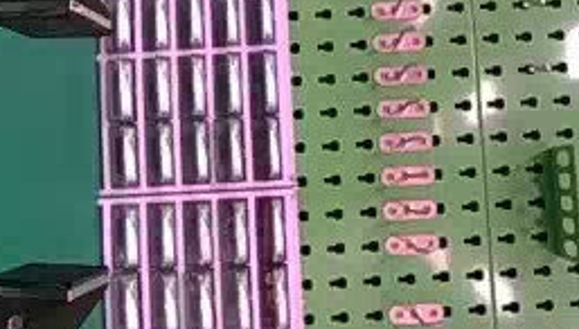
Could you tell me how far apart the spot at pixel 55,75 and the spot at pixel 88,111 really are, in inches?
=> 2.9 in.
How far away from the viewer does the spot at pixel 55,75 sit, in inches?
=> 19.5 in.
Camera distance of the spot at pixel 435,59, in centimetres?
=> 70.8 cm.
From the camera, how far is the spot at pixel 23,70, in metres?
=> 0.444 m.
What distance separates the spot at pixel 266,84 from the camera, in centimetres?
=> 56.7 cm.
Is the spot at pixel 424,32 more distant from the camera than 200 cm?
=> No.
